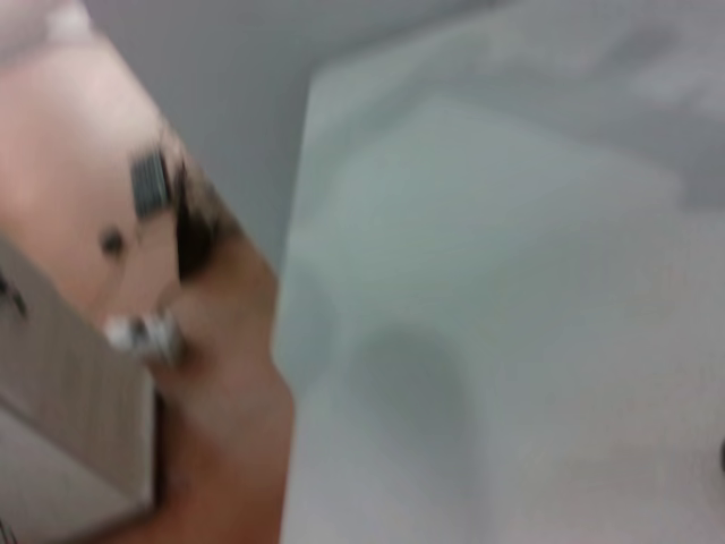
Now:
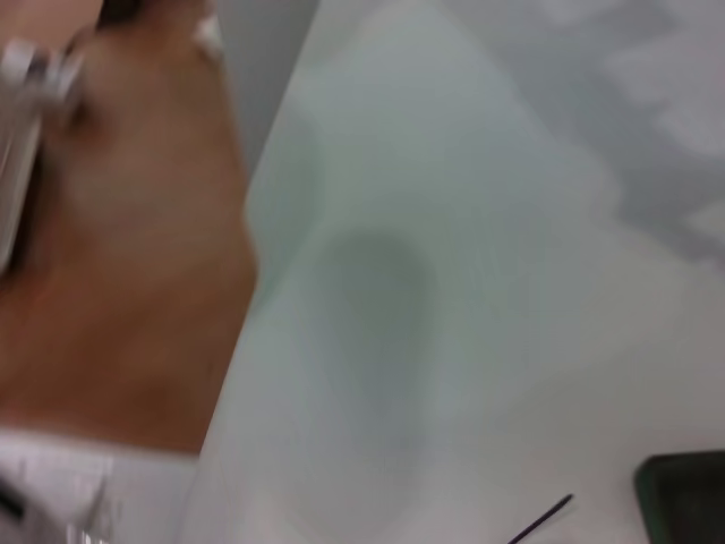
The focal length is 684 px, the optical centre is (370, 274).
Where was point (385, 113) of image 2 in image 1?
[391, 206]
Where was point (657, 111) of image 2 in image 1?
[655, 107]
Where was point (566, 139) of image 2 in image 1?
[571, 166]
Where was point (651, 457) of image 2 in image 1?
out of view
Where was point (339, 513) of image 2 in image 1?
out of view
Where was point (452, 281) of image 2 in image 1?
[491, 335]
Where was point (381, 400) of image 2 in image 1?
[448, 475]
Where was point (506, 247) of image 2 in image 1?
[538, 285]
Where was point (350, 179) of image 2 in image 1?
[371, 274]
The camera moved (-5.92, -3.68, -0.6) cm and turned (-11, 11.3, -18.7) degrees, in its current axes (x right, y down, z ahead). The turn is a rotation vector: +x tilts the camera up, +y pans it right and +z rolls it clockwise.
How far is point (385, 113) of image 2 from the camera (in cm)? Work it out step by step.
Match in image 1: (391, 206)
Lens distortion: small
Corrected for the turn = (391, 206) rotated by (11, -11.3, 18.7) degrees = (299, 58)
Parallax in x = 299 − 385 = -86 px
Pixels from centre = 299 − 370 = -71 px
Depth = (focal length × move right − pixels from centre × move ahead) ÷ parallax = (684 × (-5.92) − (-71) × (-0.6)) ÷ (-86) = (-4049.28 − 42.6) ÷ (-86) = -4091.88 ÷ (-86) = 47.6 cm
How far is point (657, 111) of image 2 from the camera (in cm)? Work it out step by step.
Match in image 1: (655, 107)
Lens distortion: small
Corrected for the turn = (655, 107) rotated by (11, -11.3, 18.7) degrees = (577, 58)
Parallax in x = 577 − 657 = -80 px
Pixels from centre = 577 − 370 = 207 px
Depth = (focal length × move right − pixels from centre × move ahead) ÷ parallax = (684 × (-5.92) − 207 × (-0.6)) ÷ (-80) = (-4049.28 − (-124.2)) ÷ (-80) = -3925.08 ÷ (-80) = 49.1 cm
